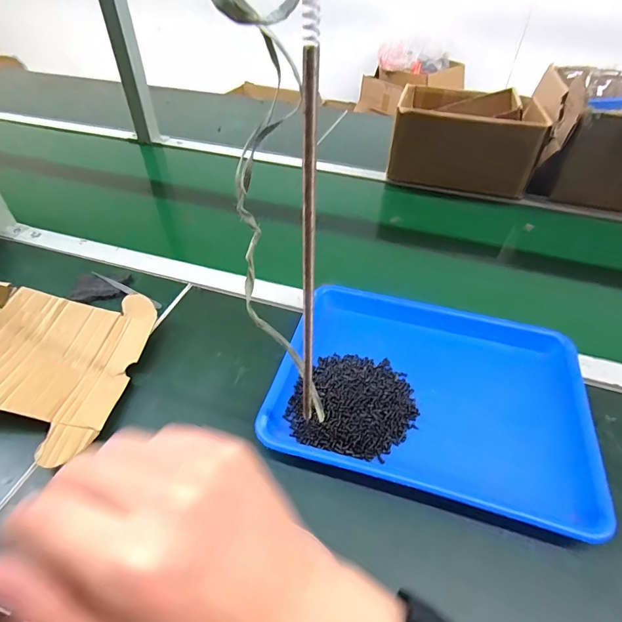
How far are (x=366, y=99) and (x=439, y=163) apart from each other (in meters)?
1.452

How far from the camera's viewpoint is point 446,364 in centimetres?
53.3

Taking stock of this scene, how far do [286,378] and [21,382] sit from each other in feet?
0.943

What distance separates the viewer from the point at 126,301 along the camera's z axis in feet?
1.730

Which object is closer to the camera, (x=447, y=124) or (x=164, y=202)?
(x=447, y=124)

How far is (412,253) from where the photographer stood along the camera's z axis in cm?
109.8

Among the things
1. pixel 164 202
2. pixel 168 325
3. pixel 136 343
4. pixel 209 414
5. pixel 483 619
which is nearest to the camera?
pixel 483 619

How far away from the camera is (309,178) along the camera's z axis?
8.58 inches

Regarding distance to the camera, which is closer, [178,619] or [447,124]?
[178,619]

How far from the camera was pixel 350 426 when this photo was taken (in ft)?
1.356

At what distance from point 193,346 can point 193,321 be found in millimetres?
50

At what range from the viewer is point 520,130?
2.373 feet

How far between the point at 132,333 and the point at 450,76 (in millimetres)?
1922

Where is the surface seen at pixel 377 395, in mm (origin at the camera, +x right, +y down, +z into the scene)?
(74, 94, 438)

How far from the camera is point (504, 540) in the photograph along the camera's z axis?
357 mm

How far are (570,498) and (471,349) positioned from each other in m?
0.199

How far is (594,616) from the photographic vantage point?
31.7cm

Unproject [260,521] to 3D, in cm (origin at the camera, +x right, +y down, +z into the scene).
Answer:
(-2.0, 8.4, 15.6)

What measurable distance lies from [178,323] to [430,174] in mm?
599

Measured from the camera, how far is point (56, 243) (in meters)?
0.679

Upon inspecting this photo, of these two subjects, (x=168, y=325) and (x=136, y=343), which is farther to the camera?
(x=168, y=325)

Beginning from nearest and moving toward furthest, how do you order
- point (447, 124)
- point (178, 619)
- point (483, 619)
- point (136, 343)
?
point (178, 619), point (483, 619), point (136, 343), point (447, 124)

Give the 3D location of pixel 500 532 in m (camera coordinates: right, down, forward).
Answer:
(0.175, 0.205, 0.364)
